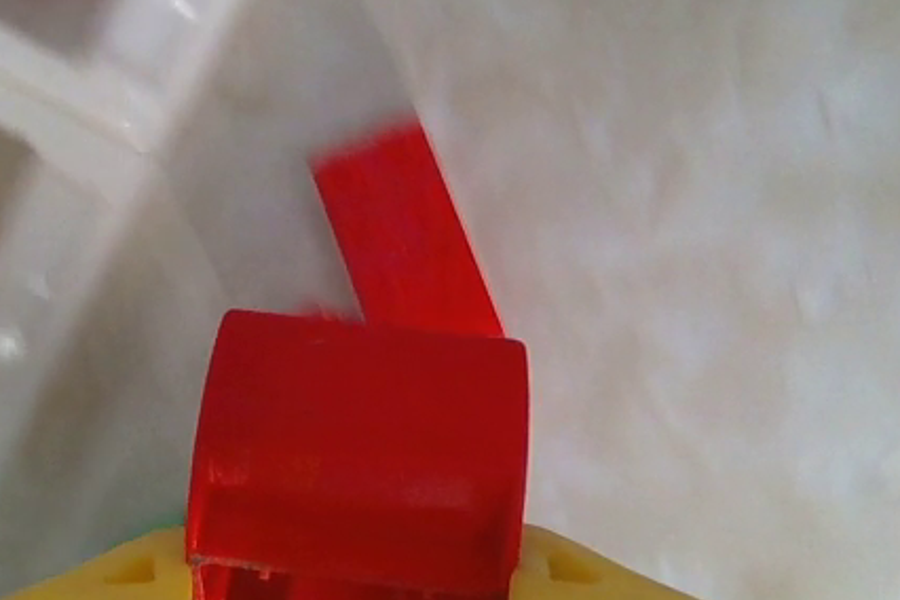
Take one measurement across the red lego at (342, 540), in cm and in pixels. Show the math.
True span ≈ 3.2 cm
Endpoints: (188, 524), (516, 560)
Span in pixels = √((516 - 188)² + (560 - 524)²) = 330 px
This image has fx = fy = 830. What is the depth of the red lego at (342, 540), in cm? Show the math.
Distance = focal length · true span / span in pixels = 830 · 3.2 / 330 = 8.0 cm
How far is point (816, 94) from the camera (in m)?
0.210
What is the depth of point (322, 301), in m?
0.237
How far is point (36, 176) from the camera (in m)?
0.208
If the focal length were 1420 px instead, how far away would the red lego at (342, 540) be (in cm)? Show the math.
Distance = focal length · true span / span in pixels = 1420 · 3.2 / 330 = 13.8 cm
